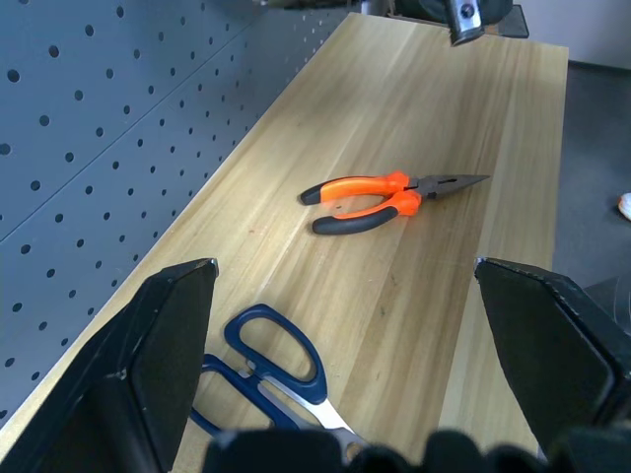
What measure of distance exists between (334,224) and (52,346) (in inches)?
8.09

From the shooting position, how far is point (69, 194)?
0.726 ft

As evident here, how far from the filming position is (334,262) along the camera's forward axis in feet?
0.971

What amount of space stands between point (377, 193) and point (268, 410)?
0.630 feet

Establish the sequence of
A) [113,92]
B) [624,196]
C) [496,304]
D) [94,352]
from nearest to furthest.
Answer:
[94,352]
[496,304]
[113,92]
[624,196]

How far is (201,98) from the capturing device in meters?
0.304

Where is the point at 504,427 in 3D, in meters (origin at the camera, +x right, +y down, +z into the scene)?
(0.111, 0.111, 0.226)

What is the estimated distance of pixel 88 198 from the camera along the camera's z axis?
234 millimetres

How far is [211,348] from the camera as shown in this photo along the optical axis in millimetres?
258

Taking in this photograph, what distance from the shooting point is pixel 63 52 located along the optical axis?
0.193 meters

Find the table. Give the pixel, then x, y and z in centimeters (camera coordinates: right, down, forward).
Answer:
(494, 118), at (18.4, -12.4, 39.7)

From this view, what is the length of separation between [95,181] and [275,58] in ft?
0.776

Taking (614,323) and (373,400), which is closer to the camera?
(614,323)

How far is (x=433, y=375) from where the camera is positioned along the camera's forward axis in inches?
9.64

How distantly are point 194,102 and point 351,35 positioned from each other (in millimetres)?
300

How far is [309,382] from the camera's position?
0.780 ft

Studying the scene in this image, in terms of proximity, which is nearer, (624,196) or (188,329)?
(188,329)

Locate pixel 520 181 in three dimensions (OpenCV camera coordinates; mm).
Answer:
(181, -51, 342)

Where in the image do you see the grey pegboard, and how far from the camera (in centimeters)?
(109, 128), 23.3 centimeters
